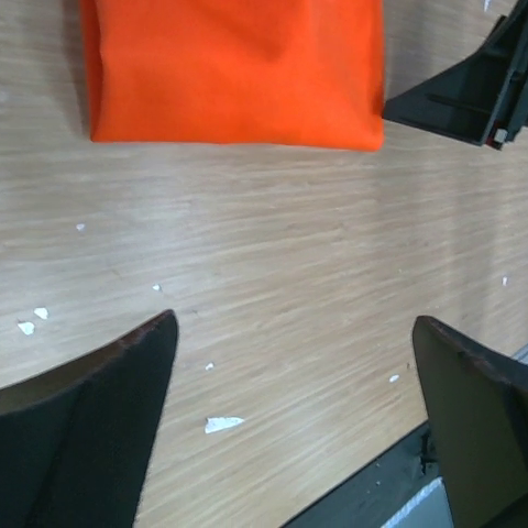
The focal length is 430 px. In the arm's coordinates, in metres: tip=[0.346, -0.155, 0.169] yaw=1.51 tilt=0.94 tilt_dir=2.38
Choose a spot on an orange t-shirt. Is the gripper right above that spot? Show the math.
Orange t-shirt: at (230, 66)
Where the gripper would land: (128, 255)
Error right in the picture ≈ 0.044 m
Error up in the picture ≈ 0.105 m
Picture right, in the arm's axes = (cos(yaw), sin(yaw)) = (cos(1.51), sin(1.51)) = (0.061, 0.998)
Picture up, in the arm's axes = (-sin(yaw), cos(yaw)) = (-0.998, 0.061)
Move = error right * picture right + error up * picture up = 0.044 * (0.061, 0.998) + 0.105 * (-0.998, 0.061) = (-0.102, 0.050) m
Goal = tip + move = (0.346, -0.155) + (-0.102, 0.050) = (0.244, -0.105) m
Length of the move = sqrt((-0.102)^2 + 0.050^2) = 0.114 m
Lined up (within 0.02 m)? 0.114 >= 0.02, so no
